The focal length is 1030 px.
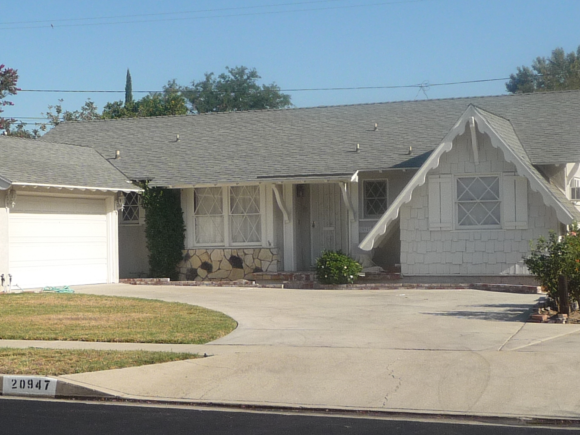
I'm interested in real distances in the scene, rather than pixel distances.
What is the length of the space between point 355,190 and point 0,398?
1684cm

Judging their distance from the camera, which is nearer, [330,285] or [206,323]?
[206,323]

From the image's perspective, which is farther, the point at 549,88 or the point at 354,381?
the point at 549,88

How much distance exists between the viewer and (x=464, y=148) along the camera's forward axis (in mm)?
24076

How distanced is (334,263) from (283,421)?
14710 millimetres

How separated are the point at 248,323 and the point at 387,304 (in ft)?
13.0

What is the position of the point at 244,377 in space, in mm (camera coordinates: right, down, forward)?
(-509, 1790, 11481)

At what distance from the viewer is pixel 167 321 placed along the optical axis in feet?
54.8

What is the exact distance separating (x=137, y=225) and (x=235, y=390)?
18415 mm

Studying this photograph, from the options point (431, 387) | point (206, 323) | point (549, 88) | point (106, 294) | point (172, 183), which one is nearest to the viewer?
point (431, 387)

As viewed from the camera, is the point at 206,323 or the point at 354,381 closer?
the point at 354,381

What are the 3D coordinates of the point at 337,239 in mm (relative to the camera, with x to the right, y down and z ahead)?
(1236, 574, 27471)

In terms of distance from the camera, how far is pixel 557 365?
11635 millimetres

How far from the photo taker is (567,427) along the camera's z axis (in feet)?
30.1

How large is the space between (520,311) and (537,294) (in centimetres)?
377

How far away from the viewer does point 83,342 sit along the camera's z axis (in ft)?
46.8

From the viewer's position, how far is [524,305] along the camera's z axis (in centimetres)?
1886

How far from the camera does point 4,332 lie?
15.2 meters

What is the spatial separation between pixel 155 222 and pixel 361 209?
18.1ft

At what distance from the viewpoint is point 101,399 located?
35.2 feet

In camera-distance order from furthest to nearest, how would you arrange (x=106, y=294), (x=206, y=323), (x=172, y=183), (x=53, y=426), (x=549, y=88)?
1. (x=549, y=88)
2. (x=172, y=183)
3. (x=106, y=294)
4. (x=206, y=323)
5. (x=53, y=426)

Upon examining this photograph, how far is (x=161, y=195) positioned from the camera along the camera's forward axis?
27675 millimetres

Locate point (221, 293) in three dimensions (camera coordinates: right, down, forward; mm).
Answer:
(-1552, 1714, 22997)
